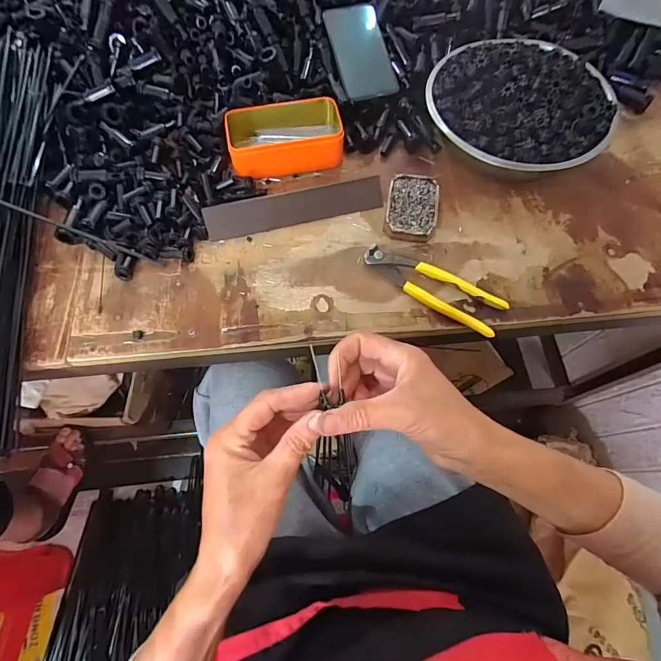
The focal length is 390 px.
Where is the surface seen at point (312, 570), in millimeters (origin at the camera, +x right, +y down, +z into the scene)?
(-20, 269, 433)

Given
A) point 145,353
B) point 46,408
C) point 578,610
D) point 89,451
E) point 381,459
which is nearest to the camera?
point 145,353

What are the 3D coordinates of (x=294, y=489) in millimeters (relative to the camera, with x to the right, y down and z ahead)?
(-43, 191, 463)

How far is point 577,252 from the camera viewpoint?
0.45 m

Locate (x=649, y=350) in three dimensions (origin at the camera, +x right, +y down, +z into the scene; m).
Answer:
(0.585, 0.037, 0.708)

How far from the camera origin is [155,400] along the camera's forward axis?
103.4 centimetres

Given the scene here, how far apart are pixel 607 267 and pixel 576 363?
0.56 metres

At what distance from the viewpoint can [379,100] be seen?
20.55 inches

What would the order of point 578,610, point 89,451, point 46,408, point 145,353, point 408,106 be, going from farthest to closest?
point 89,451, point 46,408, point 578,610, point 408,106, point 145,353

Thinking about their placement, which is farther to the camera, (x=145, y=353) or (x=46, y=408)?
(x=46, y=408)

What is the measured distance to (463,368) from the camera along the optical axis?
1.14m

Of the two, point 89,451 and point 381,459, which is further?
point 89,451

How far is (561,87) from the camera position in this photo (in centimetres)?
46.0

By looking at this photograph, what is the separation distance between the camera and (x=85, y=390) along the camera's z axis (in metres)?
0.87

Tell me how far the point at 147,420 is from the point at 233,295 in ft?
2.31

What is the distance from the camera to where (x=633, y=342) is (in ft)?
2.43

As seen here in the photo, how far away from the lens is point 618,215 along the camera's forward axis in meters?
0.48

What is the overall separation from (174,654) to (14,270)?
0.41 m

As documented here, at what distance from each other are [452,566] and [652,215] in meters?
0.48

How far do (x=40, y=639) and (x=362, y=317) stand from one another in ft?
3.67

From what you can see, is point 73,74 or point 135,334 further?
point 73,74

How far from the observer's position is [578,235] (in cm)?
46.4

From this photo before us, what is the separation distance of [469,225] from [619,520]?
0.33 m
